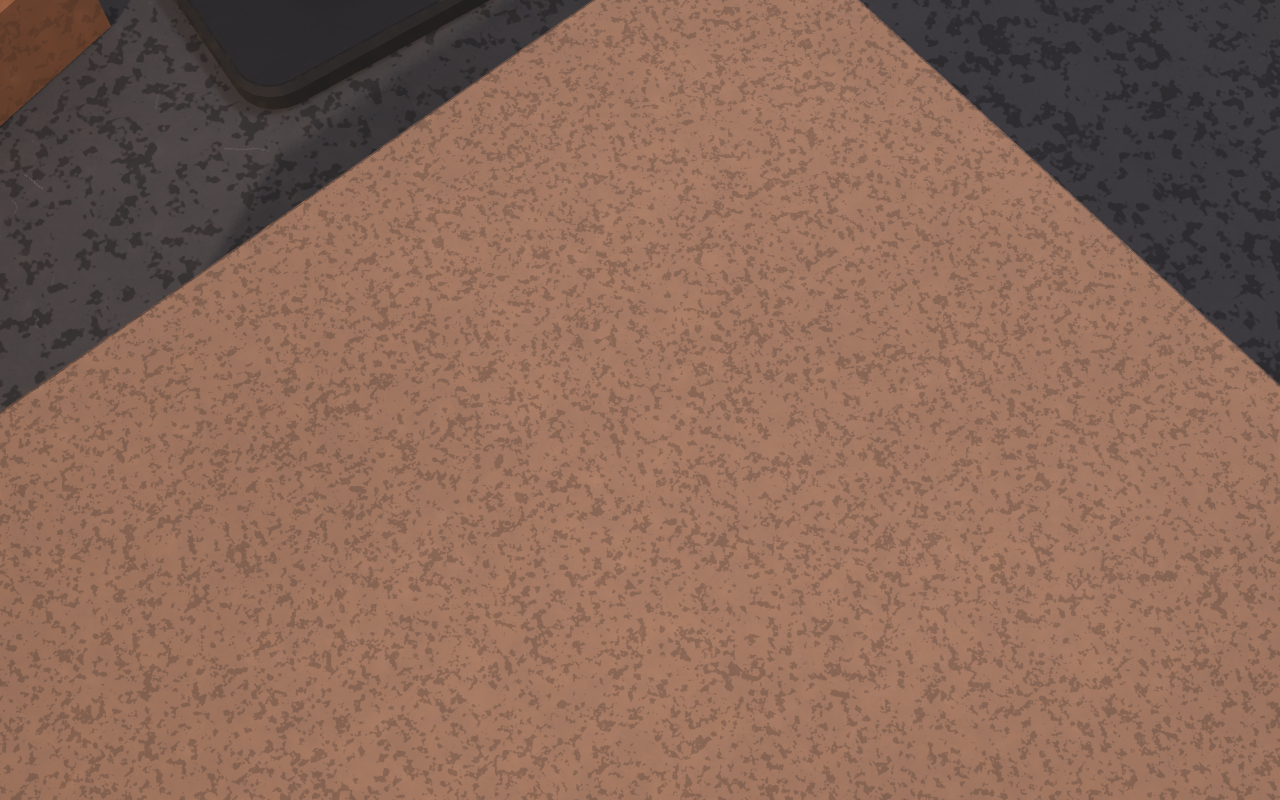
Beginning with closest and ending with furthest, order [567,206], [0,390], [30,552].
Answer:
[30,552] → [567,206] → [0,390]

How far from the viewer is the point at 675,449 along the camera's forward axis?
260 mm

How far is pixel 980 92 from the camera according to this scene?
1.219 ft

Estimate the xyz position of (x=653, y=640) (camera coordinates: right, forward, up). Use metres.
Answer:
(0.002, 0.248, -0.037)

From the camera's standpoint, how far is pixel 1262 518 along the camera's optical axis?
0.841 feet

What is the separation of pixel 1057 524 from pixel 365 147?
0.601ft

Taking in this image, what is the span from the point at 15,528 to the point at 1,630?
0.02 metres

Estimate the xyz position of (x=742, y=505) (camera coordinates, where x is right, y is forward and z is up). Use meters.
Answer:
(0.016, 0.256, -0.017)

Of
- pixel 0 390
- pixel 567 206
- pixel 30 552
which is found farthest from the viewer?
pixel 0 390

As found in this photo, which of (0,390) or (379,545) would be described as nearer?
(379,545)

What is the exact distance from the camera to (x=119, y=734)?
0.792ft

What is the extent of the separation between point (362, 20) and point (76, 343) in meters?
0.10

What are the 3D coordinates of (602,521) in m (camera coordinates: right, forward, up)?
(-0.006, 0.255, -0.019)

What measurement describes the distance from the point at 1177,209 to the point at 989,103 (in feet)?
0.16

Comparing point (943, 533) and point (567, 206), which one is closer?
point (943, 533)

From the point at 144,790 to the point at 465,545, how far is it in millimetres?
59

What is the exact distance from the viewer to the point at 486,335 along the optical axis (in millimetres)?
267

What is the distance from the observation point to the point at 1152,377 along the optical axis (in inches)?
10.46

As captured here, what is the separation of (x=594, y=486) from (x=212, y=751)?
0.07 meters

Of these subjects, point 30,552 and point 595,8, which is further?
point 595,8

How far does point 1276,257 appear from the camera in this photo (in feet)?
1.17

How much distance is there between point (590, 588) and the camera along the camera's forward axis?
0.25 metres

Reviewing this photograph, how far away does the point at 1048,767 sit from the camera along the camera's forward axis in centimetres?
24.1
